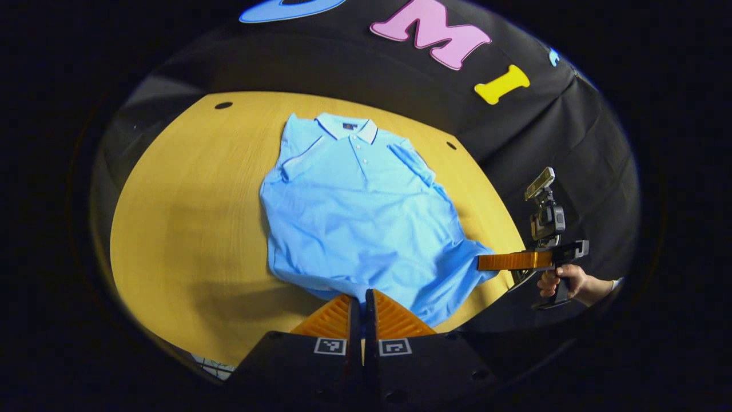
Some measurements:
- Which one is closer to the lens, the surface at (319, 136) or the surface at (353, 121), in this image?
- The surface at (319, 136)
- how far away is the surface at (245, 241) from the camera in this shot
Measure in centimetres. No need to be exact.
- 19 centimeters
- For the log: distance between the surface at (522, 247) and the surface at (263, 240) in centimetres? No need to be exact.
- 78 centimeters
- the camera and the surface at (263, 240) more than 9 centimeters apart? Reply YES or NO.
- YES
